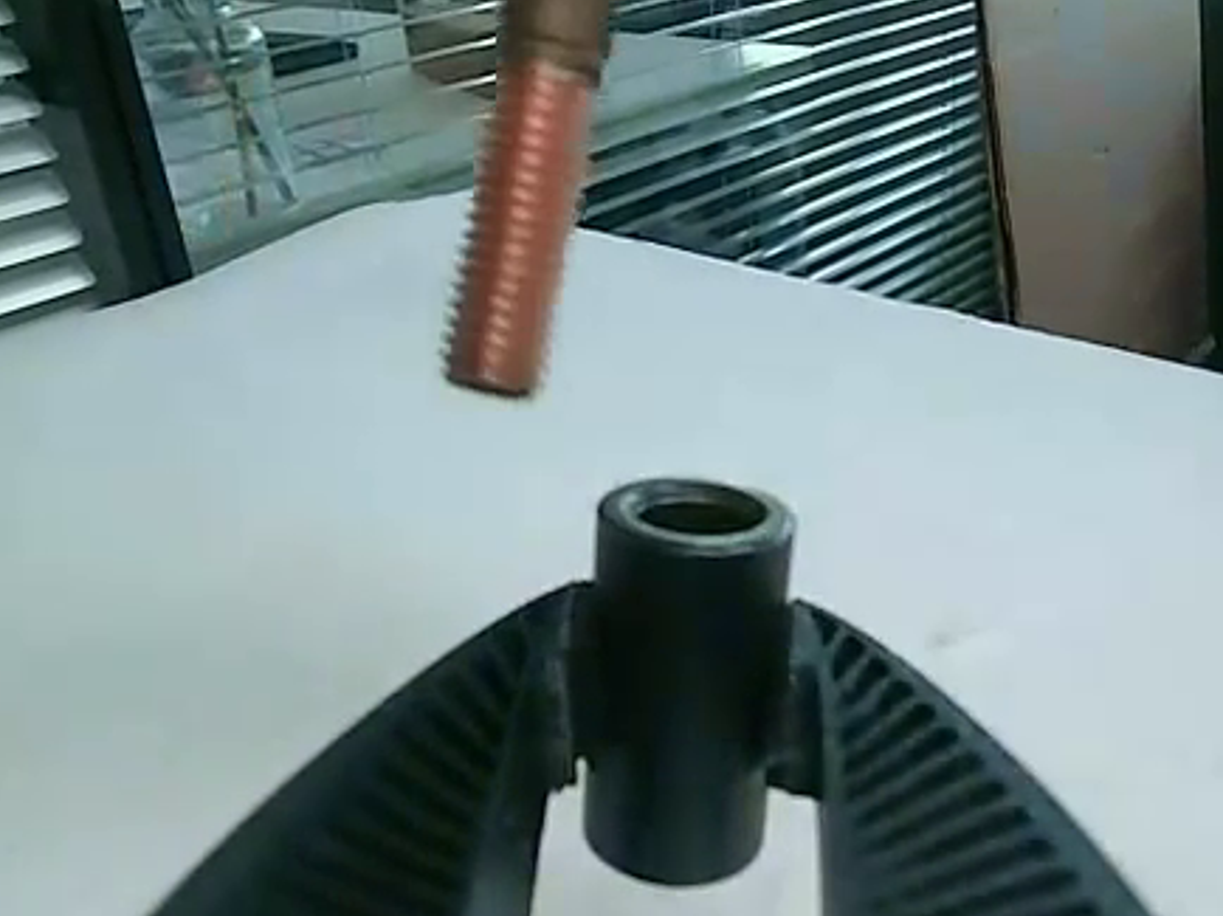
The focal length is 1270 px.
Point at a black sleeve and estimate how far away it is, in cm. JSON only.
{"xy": [691, 596], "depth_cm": 12.1}
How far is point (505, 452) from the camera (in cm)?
48.4
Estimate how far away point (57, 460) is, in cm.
50.4
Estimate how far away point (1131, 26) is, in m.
1.549
